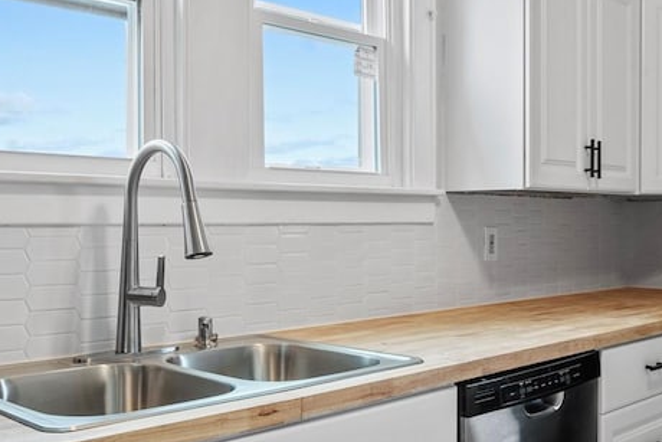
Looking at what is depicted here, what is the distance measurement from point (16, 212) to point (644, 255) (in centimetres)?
285

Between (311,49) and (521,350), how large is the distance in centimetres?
110

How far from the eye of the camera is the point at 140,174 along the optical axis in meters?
1.79

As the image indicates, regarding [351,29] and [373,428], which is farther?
[351,29]

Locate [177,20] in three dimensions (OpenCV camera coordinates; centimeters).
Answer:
(-38, -50, 206)

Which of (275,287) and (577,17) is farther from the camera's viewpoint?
(577,17)

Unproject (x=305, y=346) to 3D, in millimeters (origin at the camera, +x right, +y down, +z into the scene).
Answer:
(-60, 299, 1977)

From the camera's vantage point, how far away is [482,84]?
2715mm

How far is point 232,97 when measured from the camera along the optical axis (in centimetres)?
216

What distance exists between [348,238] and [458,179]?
522 mm

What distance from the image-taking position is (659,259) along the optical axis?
12.0 feet

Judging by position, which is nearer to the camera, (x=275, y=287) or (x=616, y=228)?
(x=275, y=287)

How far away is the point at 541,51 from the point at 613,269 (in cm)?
138

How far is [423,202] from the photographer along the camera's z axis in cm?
269

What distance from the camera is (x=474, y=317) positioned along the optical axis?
256 cm

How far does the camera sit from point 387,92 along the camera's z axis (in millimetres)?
2626

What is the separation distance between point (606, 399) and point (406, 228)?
798 millimetres

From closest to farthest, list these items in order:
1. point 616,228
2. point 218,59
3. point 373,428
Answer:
point 373,428 → point 218,59 → point 616,228

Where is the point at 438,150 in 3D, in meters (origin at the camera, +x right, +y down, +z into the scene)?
(0.36, -0.24, 2.79)

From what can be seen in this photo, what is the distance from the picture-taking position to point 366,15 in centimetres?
263

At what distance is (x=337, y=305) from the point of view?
2410 mm

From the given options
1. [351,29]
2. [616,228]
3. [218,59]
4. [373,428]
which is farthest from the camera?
[616,228]

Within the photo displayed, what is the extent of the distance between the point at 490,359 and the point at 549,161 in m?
1.06
